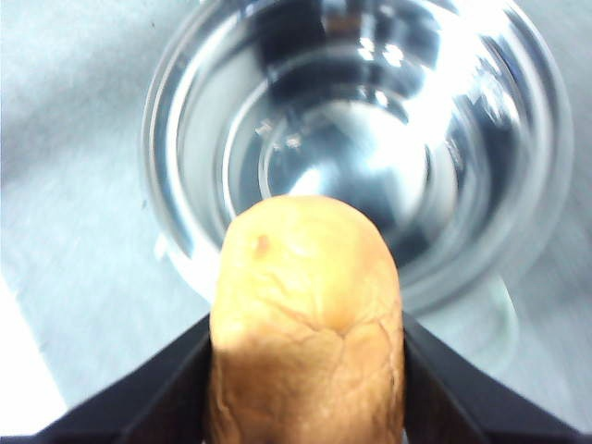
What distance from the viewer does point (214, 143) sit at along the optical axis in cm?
30.1

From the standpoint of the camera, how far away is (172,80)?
0.847ft

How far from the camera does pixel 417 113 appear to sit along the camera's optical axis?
0.31 metres

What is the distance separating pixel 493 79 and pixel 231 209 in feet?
0.64

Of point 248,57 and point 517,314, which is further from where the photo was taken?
point 517,314

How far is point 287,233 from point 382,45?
23.7cm

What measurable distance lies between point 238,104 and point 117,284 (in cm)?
20.0

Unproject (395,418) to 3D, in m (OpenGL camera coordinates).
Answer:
(0.019, -0.042, -0.090)

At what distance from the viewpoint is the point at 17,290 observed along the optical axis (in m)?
0.39

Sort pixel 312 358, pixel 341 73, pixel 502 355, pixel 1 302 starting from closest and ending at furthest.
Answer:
pixel 312 358 → pixel 341 73 → pixel 502 355 → pixel 1 302

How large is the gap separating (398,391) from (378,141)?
26.1 centimetres

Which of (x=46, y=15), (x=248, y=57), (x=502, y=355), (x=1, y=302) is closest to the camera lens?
(x=248, y=57)

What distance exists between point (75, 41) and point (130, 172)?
0.484 ft

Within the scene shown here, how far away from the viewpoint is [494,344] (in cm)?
33.8

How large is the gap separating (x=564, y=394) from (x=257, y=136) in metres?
0.31

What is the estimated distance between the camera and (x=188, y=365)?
91 millimetres

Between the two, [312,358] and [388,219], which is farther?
[388,219]

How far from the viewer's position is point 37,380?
0.38 metres

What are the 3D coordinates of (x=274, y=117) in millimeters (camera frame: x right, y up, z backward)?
(-23, 81, -329)

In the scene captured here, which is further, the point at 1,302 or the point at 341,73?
the point at 1,302

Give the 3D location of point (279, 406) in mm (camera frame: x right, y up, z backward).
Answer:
(-5, -37, -84)

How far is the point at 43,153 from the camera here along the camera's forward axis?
1.319ft

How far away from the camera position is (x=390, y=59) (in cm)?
29.5
